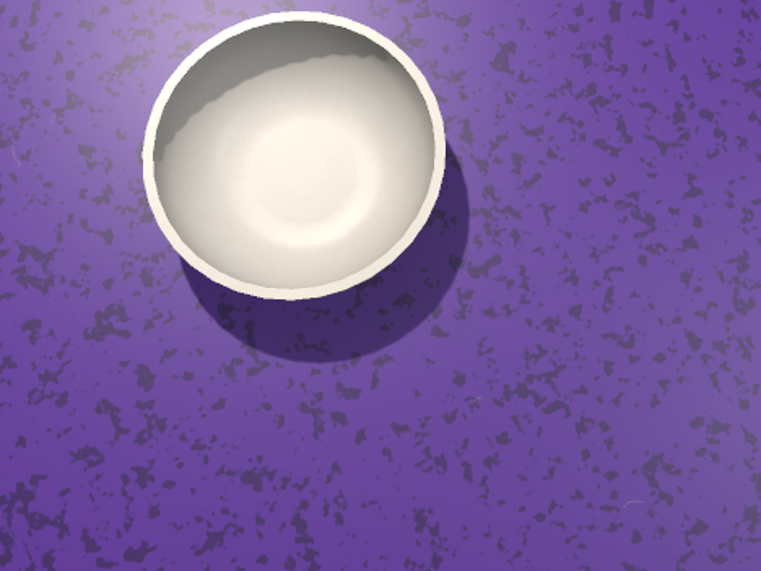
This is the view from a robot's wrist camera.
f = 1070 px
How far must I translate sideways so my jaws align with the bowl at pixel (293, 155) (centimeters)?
left by 4.0
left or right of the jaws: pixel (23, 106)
left
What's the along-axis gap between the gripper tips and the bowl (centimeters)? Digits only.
21.6
